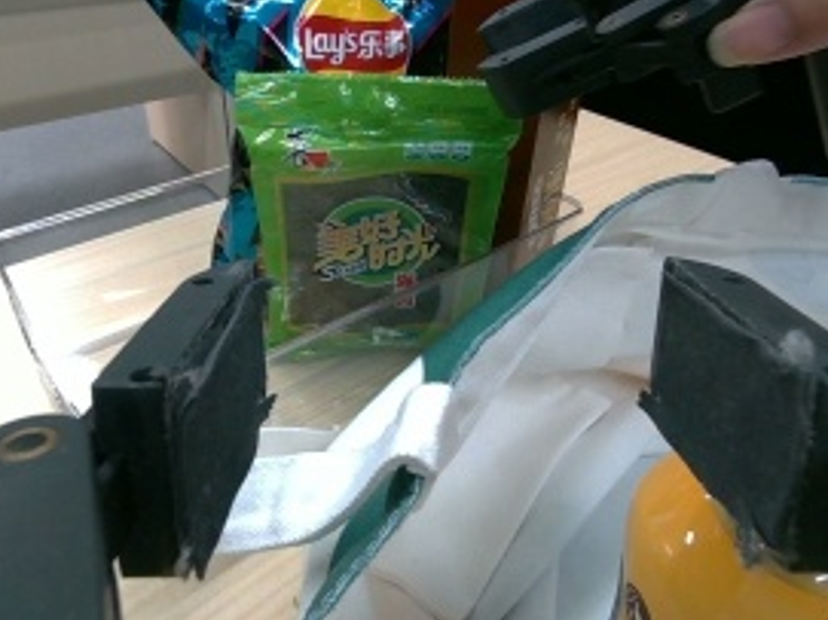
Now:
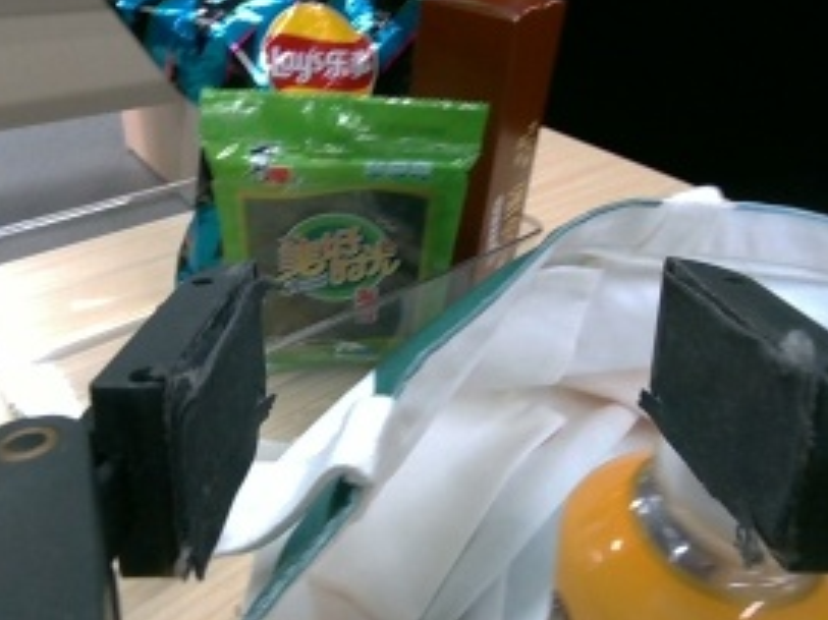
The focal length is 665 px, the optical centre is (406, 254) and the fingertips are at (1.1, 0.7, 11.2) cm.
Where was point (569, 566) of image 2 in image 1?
[643, 557]
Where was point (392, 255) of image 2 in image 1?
[431, 239]
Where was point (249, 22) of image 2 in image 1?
[281, 4]
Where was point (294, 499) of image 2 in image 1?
[352, 490]
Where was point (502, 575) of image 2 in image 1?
[554, 563]
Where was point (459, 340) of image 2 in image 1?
[515, 324]
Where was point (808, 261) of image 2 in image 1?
out of view
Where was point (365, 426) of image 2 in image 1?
[423, 414]
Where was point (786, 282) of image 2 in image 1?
out of view
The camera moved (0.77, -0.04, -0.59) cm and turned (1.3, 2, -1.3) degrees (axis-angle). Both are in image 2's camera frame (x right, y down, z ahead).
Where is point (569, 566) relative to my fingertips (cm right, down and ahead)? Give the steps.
Same point in image 1: (643, 557)
Lens distortion: small
With the camera's turn undone = (643, 557) rotated by (-1.3, -2, 1.3) degrees = (612, 577)
Disparity in x = 612 - 569 = 43 px
Pixels from centre = 612 - 406 = 206 px
Depth = (focal length * move right - pixels from centre * move ahead) / disparity = (665 * 0.77 - 206 * (-0.59)) / 43 = (512.05 - (-121.54)) / 43 = 633.59 / 43 = 14.7 cm
Right of the camera = (x - centre x) * depth / focal length = (569 - 406) * 14.7 / 665 = 3.6 cm
Down from the camera = (y - centre y) * depth / focal length = (566 - 254) * 14.7 / 665 = 6.9 cm
Offset = (right, down, depth) - fingertips = (3.6, 6.9, 14.7) - (1.1, 0.7, 11.2) = (2.5, 6.2, 3.5) cm
Would closing now pinch that exact spot? no
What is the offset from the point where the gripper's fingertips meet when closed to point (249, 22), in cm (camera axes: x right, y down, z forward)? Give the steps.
Same point in image 1: (281, 4)
Lens distortion: small, but there's too little parallax to triangulate reliably
Depth by eye: about 29.5 cm
Right of the camera = (x - centre x) * depth / focal length = (249 - 406) * 29.5 / 665 = -7.0 cm
Down from the camera = (y - centre y) * depth / focal length = (22 - 254) * 29.5 / 665 = -10.3 cm
Offset = (right, down, depth) - fingertips = (-7.0, -10.3, 29.5) - (1.1, 0.7, 11.2) = (-8.1, -11.0, 18.3) cm
Would closing now pinch that exact spot? no
